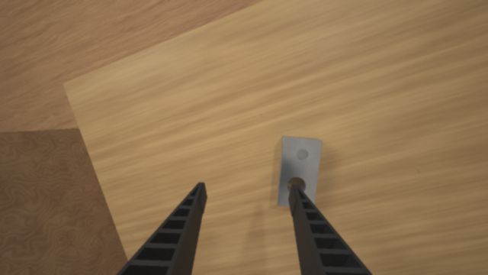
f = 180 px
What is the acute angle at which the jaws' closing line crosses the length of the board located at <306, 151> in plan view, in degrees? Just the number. 87
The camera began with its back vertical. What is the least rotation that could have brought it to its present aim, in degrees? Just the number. 80
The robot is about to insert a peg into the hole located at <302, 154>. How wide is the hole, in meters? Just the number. 0.011
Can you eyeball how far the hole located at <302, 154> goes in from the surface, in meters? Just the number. 0.004
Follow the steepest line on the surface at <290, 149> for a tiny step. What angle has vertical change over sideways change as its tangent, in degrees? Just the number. 0
